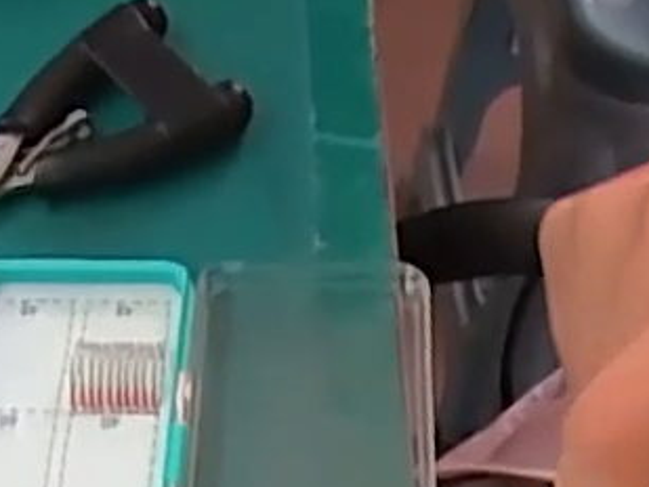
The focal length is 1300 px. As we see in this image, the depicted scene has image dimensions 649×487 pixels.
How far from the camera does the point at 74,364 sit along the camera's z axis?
0.30m

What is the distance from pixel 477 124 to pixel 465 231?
628 mm

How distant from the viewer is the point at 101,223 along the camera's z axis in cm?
33.1

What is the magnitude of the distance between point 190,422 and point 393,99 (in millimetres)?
1098

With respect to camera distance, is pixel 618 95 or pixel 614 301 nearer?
pixel 614 301

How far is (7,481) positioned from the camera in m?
0.29

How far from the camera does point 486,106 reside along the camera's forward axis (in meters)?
1.12

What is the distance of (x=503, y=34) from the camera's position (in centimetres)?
105.3

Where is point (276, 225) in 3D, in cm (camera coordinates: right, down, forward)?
(-1.3, -0.5, 33.4)

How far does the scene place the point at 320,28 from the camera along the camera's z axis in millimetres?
375

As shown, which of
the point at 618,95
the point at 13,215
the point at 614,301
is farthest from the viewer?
the point at 618,95

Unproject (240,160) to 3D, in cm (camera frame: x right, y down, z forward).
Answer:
(-2.3, -2.2, 34.7)

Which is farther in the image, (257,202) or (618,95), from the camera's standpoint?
(618,95)

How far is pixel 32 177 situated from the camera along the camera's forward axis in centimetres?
33.9

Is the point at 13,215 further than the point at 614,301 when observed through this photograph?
Yes

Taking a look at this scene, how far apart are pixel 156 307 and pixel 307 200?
5.1cm

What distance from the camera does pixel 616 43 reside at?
740 mm

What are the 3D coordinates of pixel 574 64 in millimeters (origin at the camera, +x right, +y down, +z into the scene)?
(139, -100, 733)

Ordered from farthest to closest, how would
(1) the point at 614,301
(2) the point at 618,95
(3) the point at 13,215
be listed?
(2) the point at 618,95 > (3) the point at 13,215 > (1) the point at 614,301

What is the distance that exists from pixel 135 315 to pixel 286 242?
1.70 inches

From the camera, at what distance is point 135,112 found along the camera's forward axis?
1.132ft

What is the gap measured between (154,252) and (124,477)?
5.9 cm

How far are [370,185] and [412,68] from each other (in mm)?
1043
